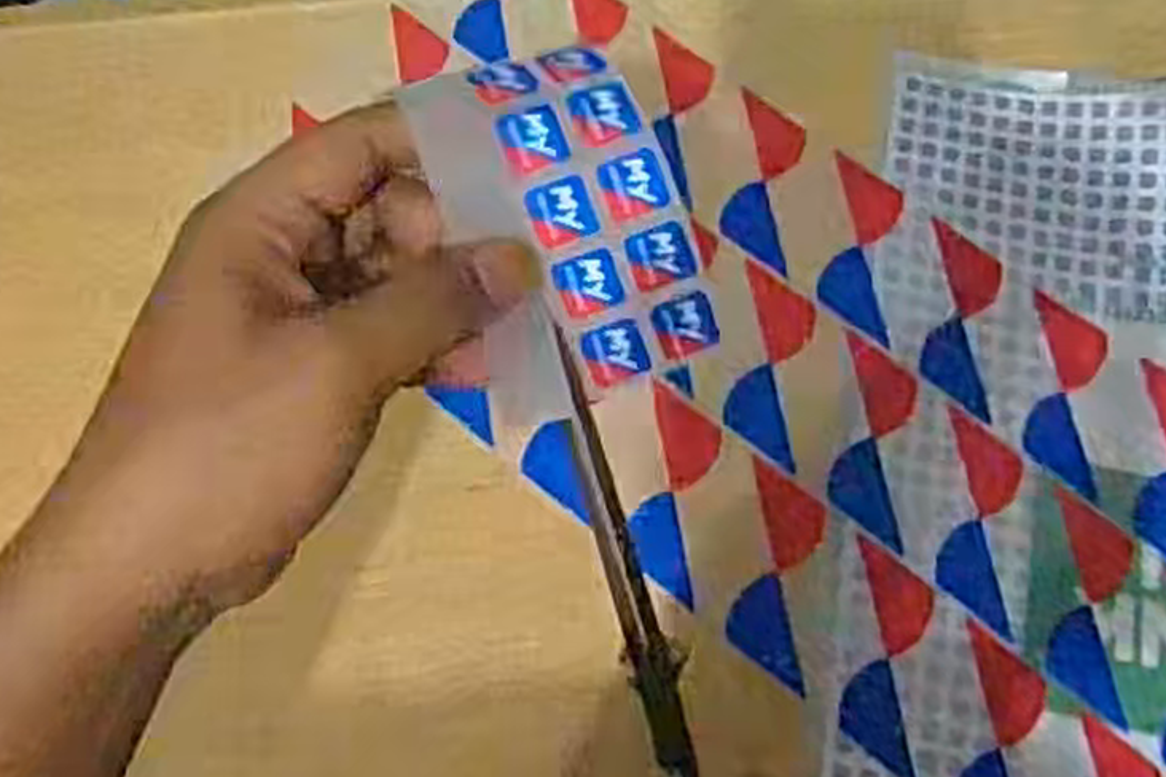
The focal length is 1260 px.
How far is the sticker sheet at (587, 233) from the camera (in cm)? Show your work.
Edge pixels: (513, 61), (616, 389)
Actual size ≈ 8.8 cm
Apparent size = √((616 - 513)² + (389 - 61)²) = 344 px
Depth = focal length · actual size / apparent size = 1260 · 8.8 / 344 = 32.2 cm
